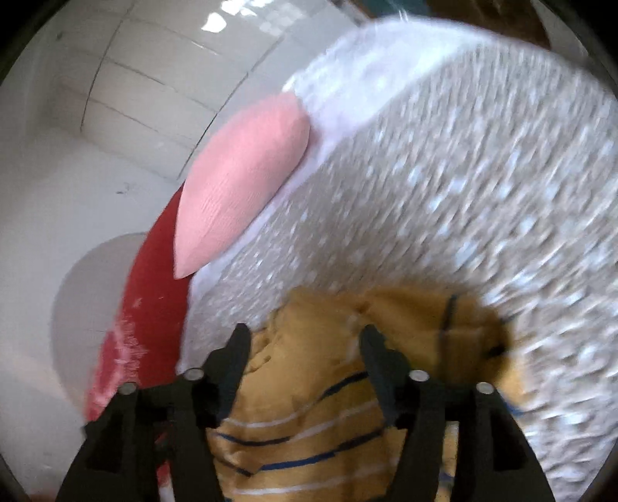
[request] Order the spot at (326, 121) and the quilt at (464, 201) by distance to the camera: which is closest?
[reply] That would be the quilt at (464, 201).
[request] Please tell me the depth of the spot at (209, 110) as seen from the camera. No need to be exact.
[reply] Roughly 143 centimeters.
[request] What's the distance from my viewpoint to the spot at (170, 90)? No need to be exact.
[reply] Somewhere near 123 centimeters.
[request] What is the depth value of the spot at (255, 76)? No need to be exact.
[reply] That's 128 centimeters.
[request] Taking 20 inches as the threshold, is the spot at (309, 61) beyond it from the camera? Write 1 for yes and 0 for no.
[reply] 1
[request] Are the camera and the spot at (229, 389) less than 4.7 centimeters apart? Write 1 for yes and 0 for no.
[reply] 0
